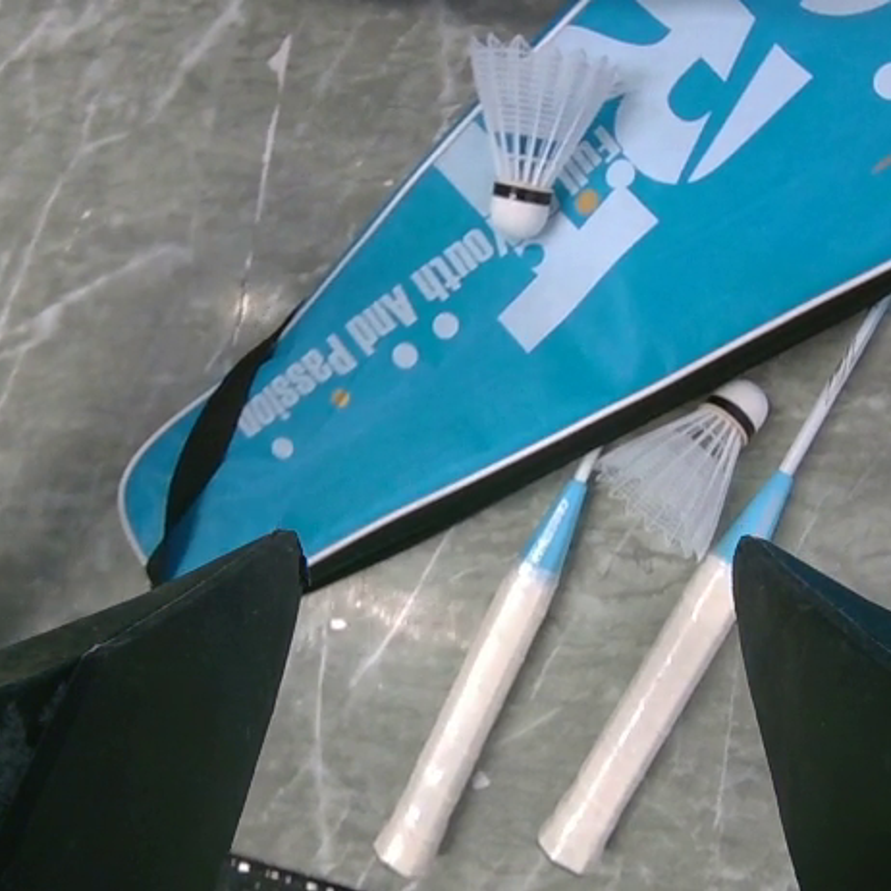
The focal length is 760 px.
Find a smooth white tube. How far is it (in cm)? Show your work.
Location: (573, 837)
Endpoints: (620, 700), (670, 729)
Size in the image = √((670 − 620)² + (729 − 700)²) = 58 px
Real size ≈ 2.6 cm
Depth = focal length × real size / size in the image = 760 × 2.6 / 58 = 34.1 cm
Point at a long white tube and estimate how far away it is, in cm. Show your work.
Location: (405, 847)
Endpoints: (395, 869), (597, 452)
Size in the image = √((597 − 395)² + (869 − 452)²) = 463 px
Real size ≈ 21.9 cm
Depth = focal length × real size / size in the image = 760 × 21.9 / 463 = 35.9 cm
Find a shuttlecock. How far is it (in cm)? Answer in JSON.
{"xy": [544, 95], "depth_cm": 31.0}
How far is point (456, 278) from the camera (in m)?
0.361
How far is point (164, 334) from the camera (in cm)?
40.6
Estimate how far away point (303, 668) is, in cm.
39.4
